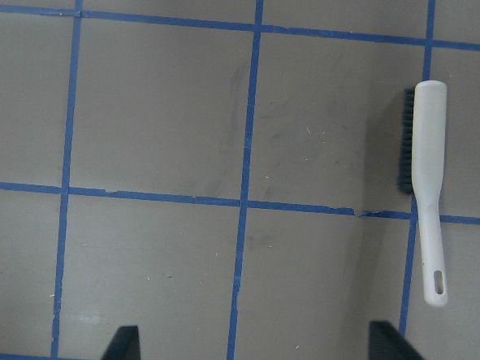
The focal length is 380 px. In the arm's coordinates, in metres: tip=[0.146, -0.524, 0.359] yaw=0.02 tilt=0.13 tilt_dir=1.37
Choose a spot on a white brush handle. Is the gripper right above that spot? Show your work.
White brush handle: at (428, 144)
Where the gripper would land: (227, 244)
Error right in the picture ≈ 0.249 m
Error up in the picture ≈ 0.123 m
Picture right, in the arm's axes = (cos(yaw), sin(yaw)) = (cos(0.02), sin(0.02)) = (1.000, 0.020)
Picture up, in the arm's axes = (-sin(yaw), cos(yaw)) = (-0.020, 1.000)
Move = error right × picture right + error up × picture up = 0.249 × (1.000, 0.020) + 0.123 × (-0.020, 1.000) = (0.247, 0.128) m
Goal = tip + move = (0.146, -0.524) + (0.247, 0.128) = (0.393, -0.396) m
Length of the move = √(0.247² + 0.128²) = 0.278 m
Lined up (within 0.02 m)? 0.278 ≥ 0.02, so no
